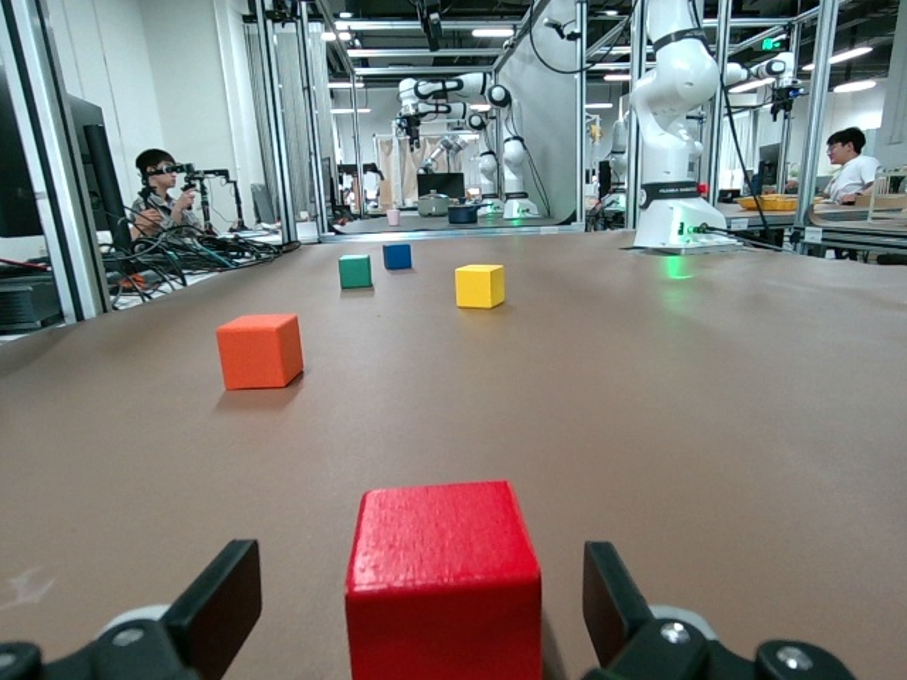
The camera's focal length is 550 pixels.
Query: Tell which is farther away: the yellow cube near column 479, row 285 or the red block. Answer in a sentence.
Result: When the yellow cube near column 479, row 285 and the red block are compared by camera distance, the farther is the yellow cube.
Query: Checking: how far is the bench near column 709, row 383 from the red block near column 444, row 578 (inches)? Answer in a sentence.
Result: Going straight from the bench to the red block covers 12.8 inches.
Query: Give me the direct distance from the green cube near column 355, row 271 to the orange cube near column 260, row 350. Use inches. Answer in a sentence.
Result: The orange cube near column 260, row 350 lies at a distance from the green cube near column 355, row 271 of about 20.6 inches.
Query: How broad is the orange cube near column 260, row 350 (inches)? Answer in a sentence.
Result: The orange cube near column 260, row 350 is approximately 2.4 inches in width.
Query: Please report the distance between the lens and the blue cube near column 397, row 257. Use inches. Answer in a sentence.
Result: In this image, the depth of the blue cube near column 397, row 257 is roughly 45.7 inches.
